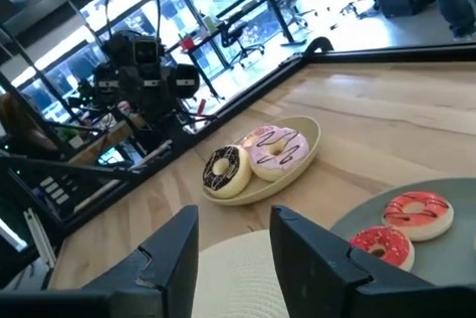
Input: vertical gripper-frame offset to the teal plate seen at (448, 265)? Round it.
Output: Down by 0.09 m
Input: Figure out if the end effector must move up or down in its own image frame to point at the red mini donut seen at (382, 241).
Output: Down
Input: How far to go forward till I'm level with the red mini donut seen at (382, 241)? Round it.
Output: ~0.12 m
Input: How far in front of the tool tip does the teal plate sit along the tool axis, ignoring sideways offset? Round it.
Output: ~0.10 m
Input: The gripper needs to line up with the teal plate; what side-to-side move does that take? Round it.
Output: Right by 0.16 m
Input: With respect to the gripper, is the red mini donut seen at (382, 241) located on the left or on the right?
Output: Right
